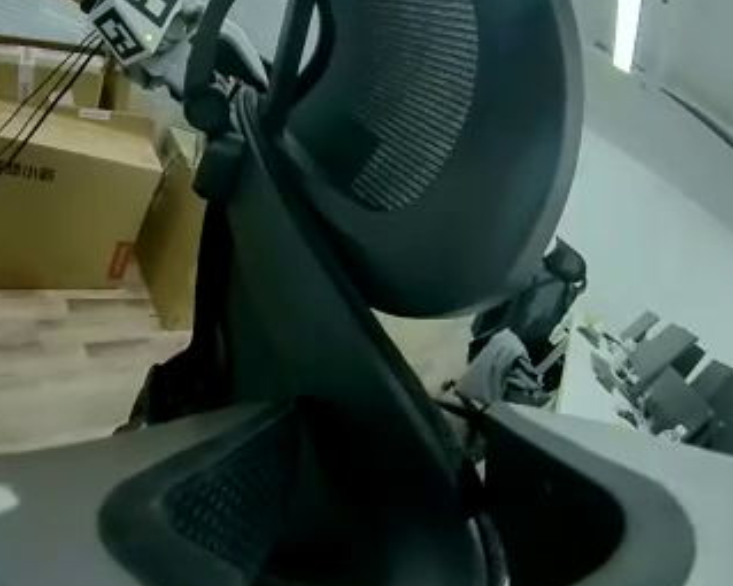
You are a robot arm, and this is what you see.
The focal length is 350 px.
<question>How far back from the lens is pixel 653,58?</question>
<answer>2.256 m</answer>
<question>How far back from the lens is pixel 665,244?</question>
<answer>2.622 m</answer>
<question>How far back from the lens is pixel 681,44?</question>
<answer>1.840 m</answer>
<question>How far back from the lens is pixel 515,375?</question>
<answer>1.538 m</answer>
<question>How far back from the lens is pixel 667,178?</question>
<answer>2.563 m</answer>
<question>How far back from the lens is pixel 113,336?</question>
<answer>1.065 m</answer>
